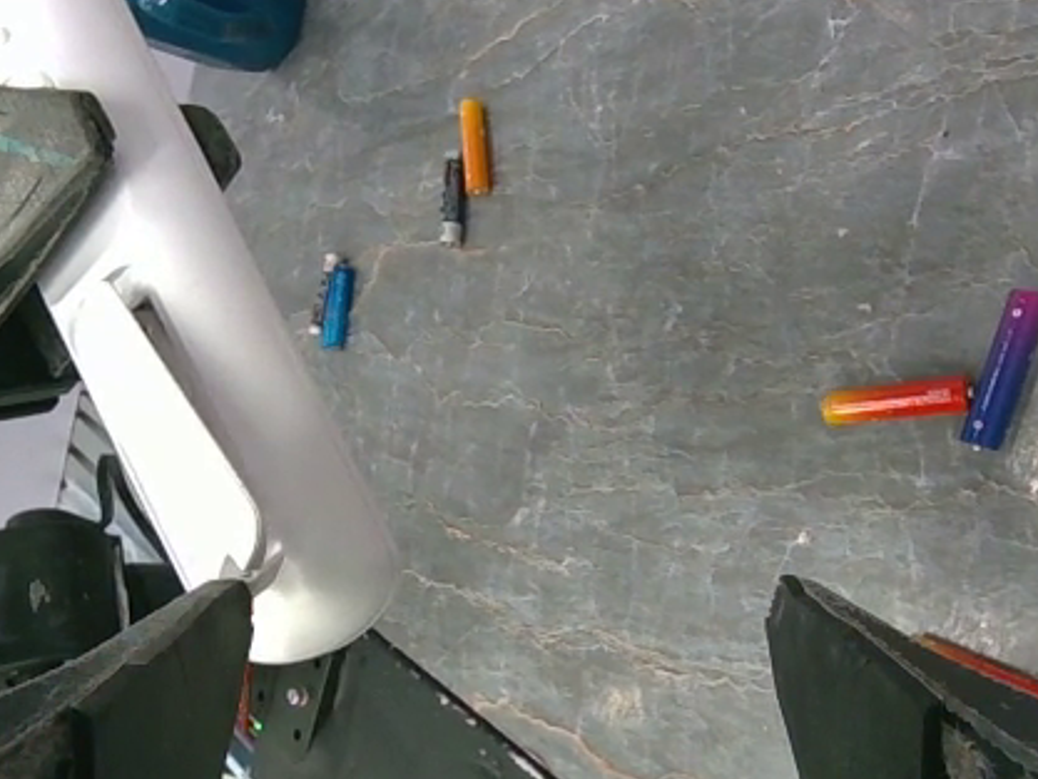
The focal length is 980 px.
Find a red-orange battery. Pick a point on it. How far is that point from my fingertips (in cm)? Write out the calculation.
Where the fingertips would meet: at (503, 601), depth ~ 14.9 cm
Red-orange battery: at (947, 394), depth ~ 26.7 cm
Ahead = object depth - fingertip depth = 26.7 - 14.9 = 11.8 cm
Right of the fingertips ~ 12.0 cm
Down from the fingertips ~ -4.2 cm
Straight-line distance = sqrt(ahead**2 + right**2 + down**2) = sqrt(11.8**2 + 12.0**2 + (-4.2)**2) = 17.3 cm
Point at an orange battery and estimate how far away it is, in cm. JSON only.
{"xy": [476, 138], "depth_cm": 42.5}
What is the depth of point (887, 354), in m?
0.290
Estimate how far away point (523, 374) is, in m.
0.403
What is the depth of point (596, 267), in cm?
37.8
